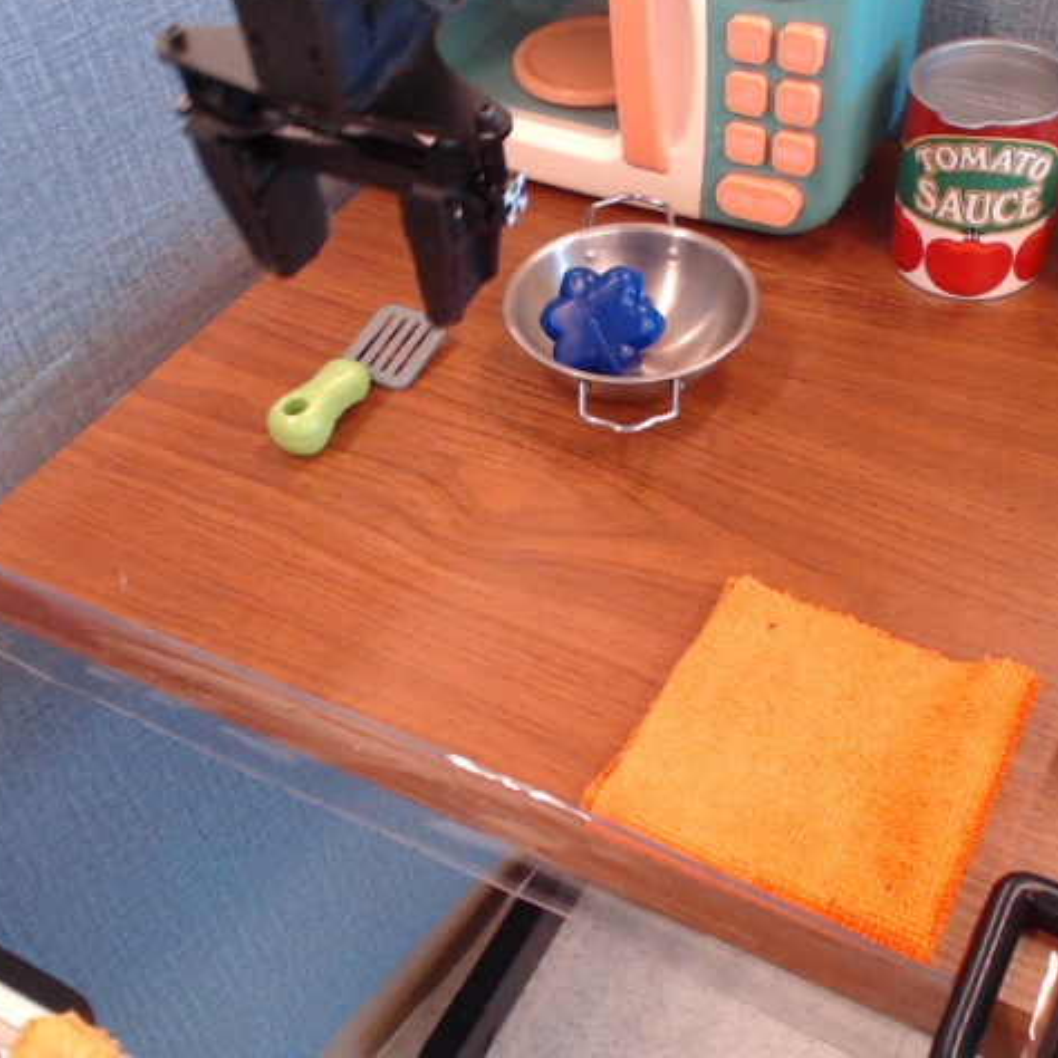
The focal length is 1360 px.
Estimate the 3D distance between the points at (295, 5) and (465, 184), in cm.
5.7
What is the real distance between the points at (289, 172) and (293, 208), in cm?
1.1
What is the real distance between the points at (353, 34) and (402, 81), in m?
0.020
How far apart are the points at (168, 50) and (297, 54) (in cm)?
5.1
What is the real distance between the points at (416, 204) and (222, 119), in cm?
6.2
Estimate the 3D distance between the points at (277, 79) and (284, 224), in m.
0.061
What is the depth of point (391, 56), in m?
0.339
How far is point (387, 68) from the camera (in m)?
0.339
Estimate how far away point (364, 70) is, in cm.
33.1
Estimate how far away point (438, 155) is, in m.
0.339
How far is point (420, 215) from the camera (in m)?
0.343
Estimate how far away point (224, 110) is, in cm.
35.8
